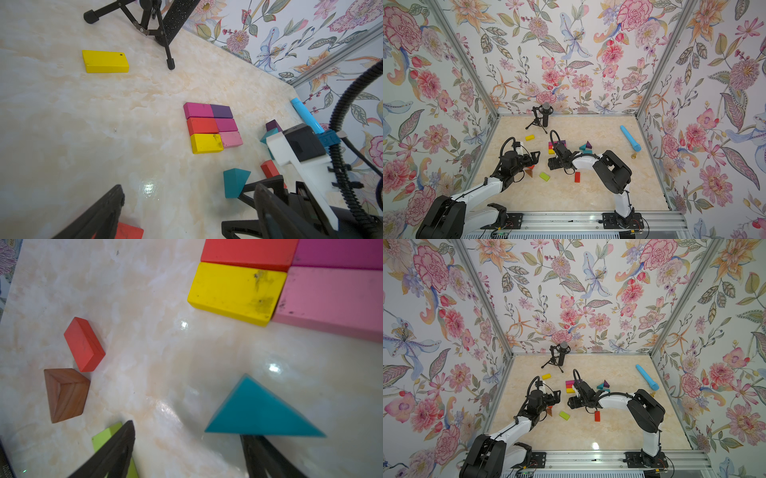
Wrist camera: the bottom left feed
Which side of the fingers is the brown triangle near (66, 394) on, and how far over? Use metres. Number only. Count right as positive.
-0.133
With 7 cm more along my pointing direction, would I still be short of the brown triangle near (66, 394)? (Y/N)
N
